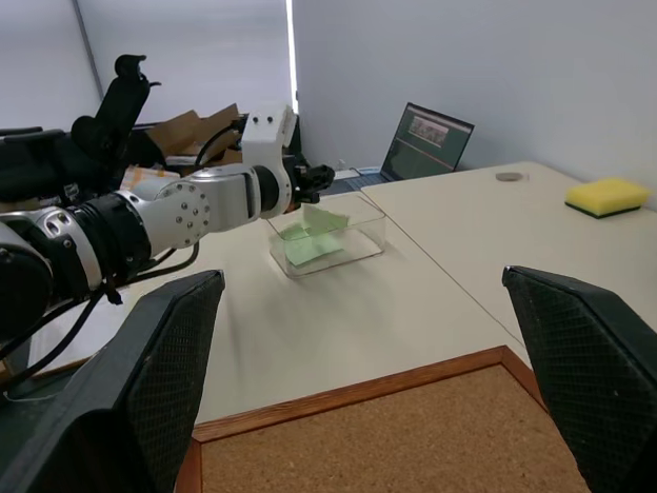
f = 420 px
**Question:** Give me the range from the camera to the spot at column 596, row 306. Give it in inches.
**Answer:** Roughly 2.8 inches

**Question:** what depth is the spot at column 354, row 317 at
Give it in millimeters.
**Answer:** Roughly 456 millimeters

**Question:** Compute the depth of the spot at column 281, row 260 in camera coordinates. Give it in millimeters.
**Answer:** Roughly 559 millimeters

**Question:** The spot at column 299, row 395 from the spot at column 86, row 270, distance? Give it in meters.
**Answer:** Roughly 0.196 meters

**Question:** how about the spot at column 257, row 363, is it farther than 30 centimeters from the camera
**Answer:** Yes

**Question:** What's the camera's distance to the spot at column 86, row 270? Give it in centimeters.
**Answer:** Roughly 27.0 centimeters

